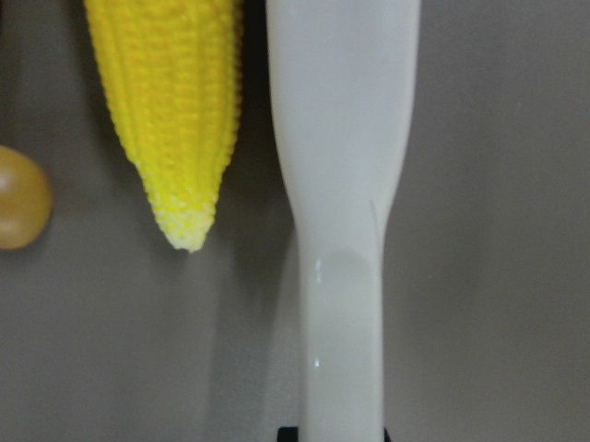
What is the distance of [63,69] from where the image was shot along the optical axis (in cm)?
15.7

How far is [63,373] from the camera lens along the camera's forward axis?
0.184m

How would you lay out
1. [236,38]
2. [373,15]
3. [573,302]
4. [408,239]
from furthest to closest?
[573,302], [408,239], [236,38], [373,15]

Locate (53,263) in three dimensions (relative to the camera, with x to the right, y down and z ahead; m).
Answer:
(-0.098, 0.018, 0.173)

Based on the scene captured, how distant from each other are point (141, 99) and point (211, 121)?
0.92 inches

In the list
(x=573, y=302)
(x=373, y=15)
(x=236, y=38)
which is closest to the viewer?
(x=373, y=15)

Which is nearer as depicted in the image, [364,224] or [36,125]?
[364,224]

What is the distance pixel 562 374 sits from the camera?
0.719ft

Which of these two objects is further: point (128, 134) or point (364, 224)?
point (128, 134)

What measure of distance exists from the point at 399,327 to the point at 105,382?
0.134 m

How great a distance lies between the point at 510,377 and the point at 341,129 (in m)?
0.176

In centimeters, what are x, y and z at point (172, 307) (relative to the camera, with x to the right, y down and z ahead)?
(-5.3, 3.8, 18.3)

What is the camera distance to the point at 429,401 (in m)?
0.211

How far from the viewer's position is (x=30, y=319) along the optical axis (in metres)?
0.177

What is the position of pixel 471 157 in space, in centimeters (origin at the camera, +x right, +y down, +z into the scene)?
(7.6, -2.7, 18.4)

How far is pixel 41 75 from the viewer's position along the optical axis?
0.156m

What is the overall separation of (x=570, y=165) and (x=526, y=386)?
113 millimetres

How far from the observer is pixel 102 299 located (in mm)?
179

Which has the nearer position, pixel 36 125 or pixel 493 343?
pixel 36 125

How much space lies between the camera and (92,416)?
0.190m

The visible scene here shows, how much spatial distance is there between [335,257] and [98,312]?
12.0 cm

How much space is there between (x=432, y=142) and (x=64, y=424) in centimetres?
20.3

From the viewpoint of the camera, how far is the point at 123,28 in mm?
132
